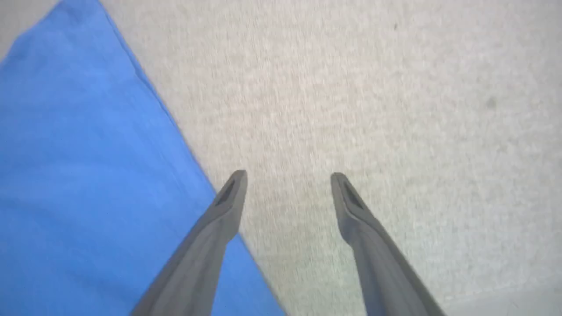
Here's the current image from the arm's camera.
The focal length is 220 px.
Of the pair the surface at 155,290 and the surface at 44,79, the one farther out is the surface at 44,79.
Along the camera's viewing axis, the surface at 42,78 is 15.9 cm out.
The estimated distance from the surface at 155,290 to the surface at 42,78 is 21.0 cm.
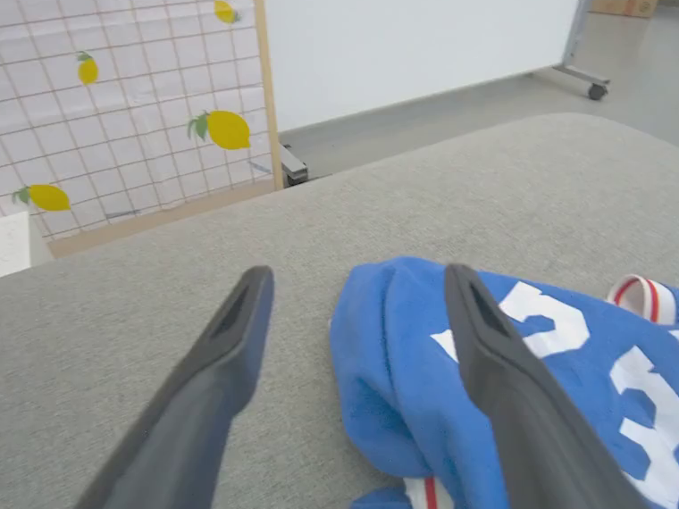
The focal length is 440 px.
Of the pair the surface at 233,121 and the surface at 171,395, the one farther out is the surface at 233,121.
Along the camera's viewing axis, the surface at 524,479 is 6.6 cm out.
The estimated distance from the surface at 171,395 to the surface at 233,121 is 76.9 cm.
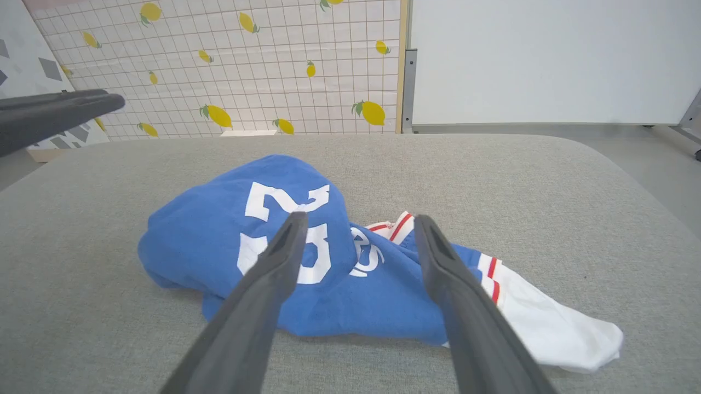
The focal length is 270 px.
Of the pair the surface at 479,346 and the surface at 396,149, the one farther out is the surface at 396,149.
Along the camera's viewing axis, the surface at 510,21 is 79.9 cm out.
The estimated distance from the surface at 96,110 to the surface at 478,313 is 27.4 cm.
